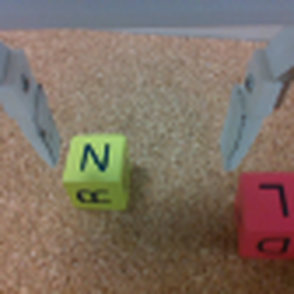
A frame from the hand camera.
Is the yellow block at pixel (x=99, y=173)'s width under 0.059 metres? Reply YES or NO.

YES

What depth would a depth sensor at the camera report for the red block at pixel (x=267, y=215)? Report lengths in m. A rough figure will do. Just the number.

0.20

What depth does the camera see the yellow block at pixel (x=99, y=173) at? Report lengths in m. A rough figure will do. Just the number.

0.22

